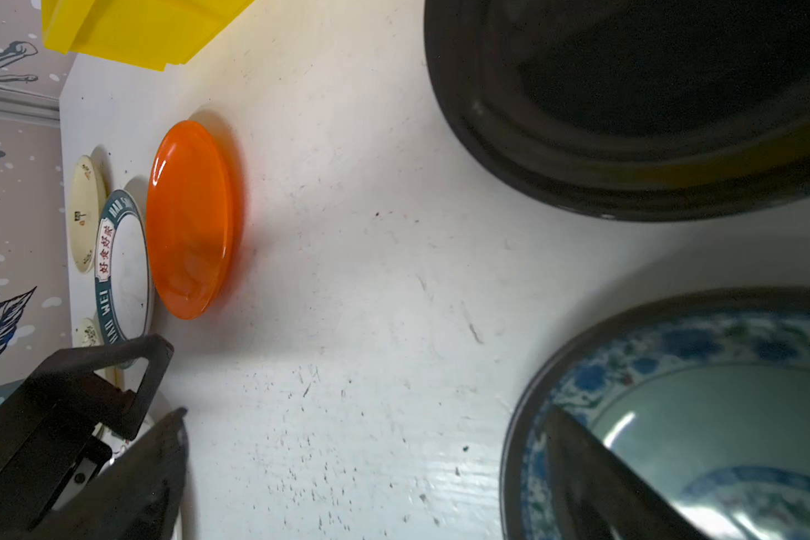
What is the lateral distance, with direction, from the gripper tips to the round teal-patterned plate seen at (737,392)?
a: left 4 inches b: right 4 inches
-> b: right 4 inches
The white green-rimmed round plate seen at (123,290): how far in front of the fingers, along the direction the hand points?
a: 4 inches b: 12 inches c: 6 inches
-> b: 12 inches
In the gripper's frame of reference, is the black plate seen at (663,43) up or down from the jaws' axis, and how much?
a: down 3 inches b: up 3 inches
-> b: up 3 inches
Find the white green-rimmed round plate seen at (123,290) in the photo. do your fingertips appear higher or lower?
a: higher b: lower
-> b: lower
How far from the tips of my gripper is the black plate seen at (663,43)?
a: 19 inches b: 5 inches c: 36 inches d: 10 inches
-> b: 5 inches
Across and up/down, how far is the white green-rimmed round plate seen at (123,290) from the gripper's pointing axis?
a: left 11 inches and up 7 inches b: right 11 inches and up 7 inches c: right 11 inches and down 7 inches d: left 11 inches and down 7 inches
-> d: left 11 inches and down 7 inches
